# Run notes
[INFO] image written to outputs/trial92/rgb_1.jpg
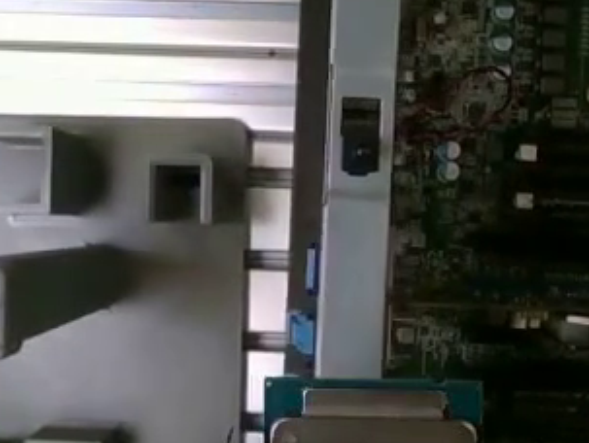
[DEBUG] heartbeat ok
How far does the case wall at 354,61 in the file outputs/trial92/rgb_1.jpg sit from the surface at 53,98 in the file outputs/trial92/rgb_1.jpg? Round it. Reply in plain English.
Straight-line distance, the surface at 53,98 in the file outputs/trial92/rgb_1.jpg to the case wall at 354,61 in the file outputs/trial92/rgb_1.jpg: 0.22 m.

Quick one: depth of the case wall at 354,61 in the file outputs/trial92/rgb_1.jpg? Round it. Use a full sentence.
The case wall at 354,61 in the file outputs/trial92/rgb_1.jpg has a depth from the camera of 0.20 m.

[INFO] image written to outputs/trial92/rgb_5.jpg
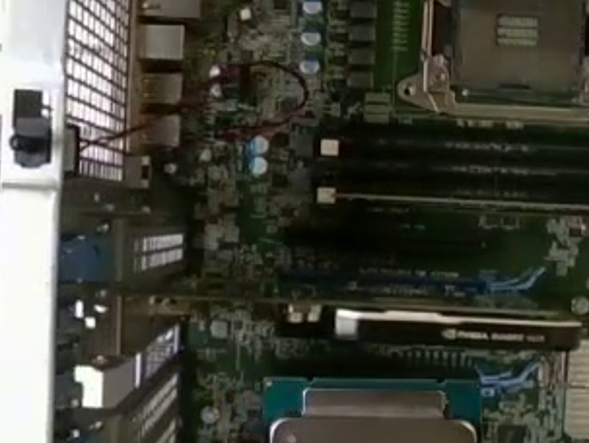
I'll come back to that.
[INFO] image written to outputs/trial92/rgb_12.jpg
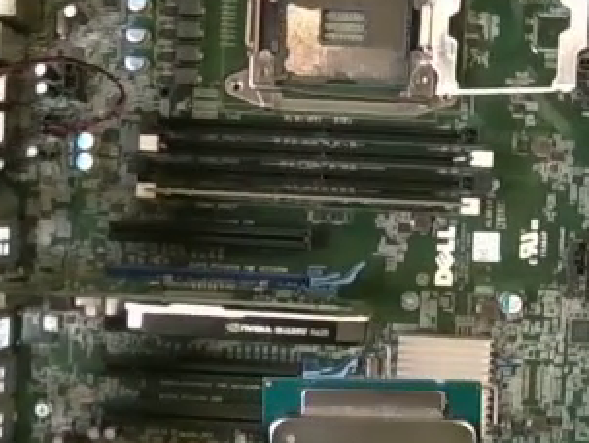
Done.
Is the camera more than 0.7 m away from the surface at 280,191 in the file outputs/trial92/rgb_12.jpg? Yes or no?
No.

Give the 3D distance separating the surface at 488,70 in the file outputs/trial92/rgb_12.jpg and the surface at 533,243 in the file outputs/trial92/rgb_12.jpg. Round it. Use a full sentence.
Measured point to point, the surface at 488,70 in the file outputs/trial92/rgb_12.jpg and the surface at 533,243 in the file outputs/trial92/rgb_12.jpg are 0.08 m apart.

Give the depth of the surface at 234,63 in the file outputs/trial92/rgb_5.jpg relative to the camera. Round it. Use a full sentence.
Along the camera's viewing axis, the surface at 234,63 in the file outputs/trial92/rgb_5.jpg is 0.34 m out.

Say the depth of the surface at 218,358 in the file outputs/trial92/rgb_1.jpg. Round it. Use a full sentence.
The surface at 218,358 in the file outputs/trial92/rgb_1.jpg appears at a camera distance of 0.37 m.

